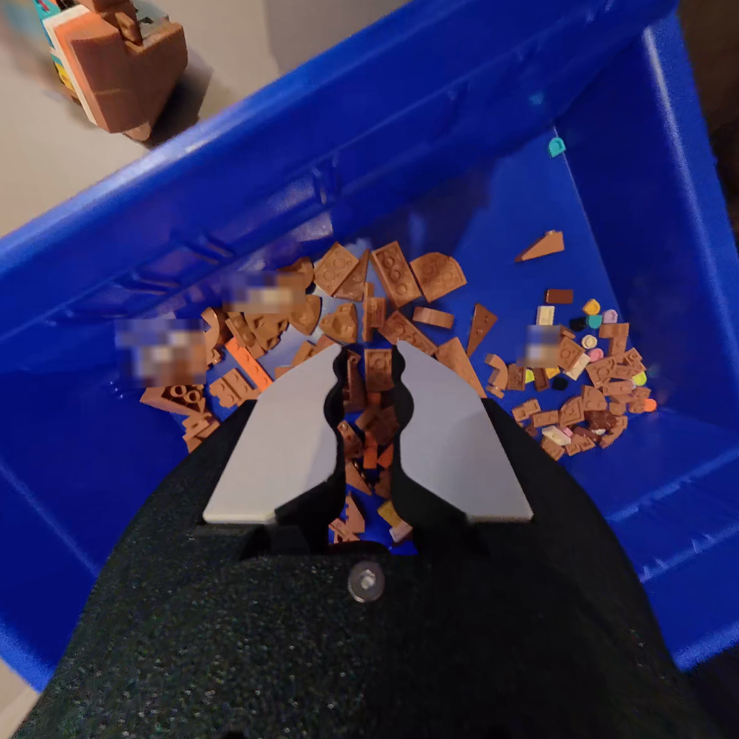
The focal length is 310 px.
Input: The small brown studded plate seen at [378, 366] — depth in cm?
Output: Around 17.7 centimetres.
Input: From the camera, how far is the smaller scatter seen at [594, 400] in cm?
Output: Around 19.5 centimetres.
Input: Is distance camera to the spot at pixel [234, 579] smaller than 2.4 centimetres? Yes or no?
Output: No.
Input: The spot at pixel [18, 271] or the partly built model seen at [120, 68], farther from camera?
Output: The partly built model seen at [120, 68].
